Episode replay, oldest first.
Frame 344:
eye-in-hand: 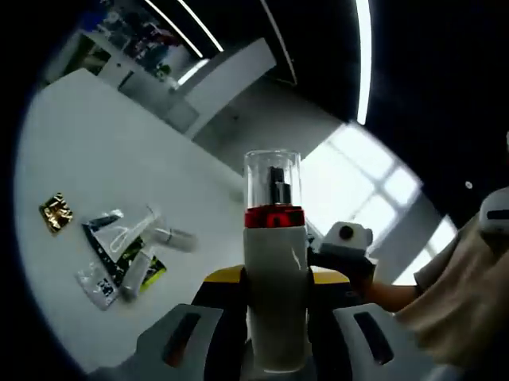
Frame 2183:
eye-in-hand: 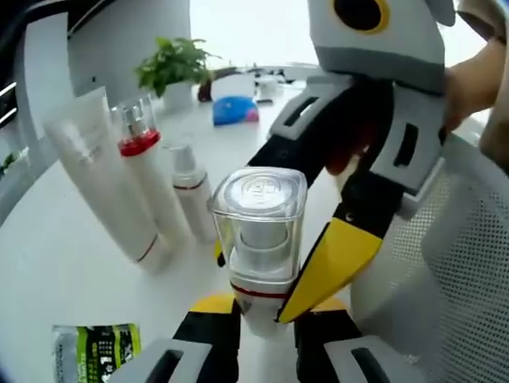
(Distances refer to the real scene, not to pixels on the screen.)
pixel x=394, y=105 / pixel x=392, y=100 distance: 0.8 cm
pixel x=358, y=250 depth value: 5.9 cm
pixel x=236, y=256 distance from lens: 7.0 cm
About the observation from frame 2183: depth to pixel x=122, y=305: 15.1 cm
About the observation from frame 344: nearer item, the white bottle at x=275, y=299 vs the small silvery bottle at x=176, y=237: the white bottle
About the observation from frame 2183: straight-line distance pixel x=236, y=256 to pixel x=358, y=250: 4.4 cm
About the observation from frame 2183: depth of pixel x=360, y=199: 6.6 cm
